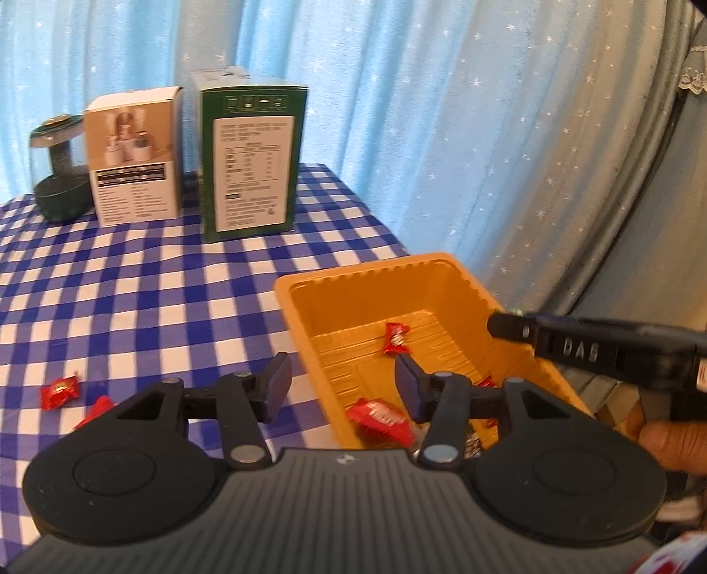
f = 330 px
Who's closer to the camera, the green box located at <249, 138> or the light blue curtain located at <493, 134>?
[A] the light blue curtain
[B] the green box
[B]
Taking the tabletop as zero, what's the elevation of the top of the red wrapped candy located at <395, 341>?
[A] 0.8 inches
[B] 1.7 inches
[A]
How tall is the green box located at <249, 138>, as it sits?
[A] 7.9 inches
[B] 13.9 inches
[A]
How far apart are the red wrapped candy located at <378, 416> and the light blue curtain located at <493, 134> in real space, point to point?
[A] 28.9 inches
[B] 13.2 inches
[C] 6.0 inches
[A]
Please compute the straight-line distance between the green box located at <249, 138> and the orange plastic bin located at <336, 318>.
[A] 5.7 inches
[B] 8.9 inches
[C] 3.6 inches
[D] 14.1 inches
[B]
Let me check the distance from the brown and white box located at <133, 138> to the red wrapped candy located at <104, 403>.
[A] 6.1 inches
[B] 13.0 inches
[B]
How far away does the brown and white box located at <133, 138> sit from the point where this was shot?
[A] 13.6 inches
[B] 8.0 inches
[A]
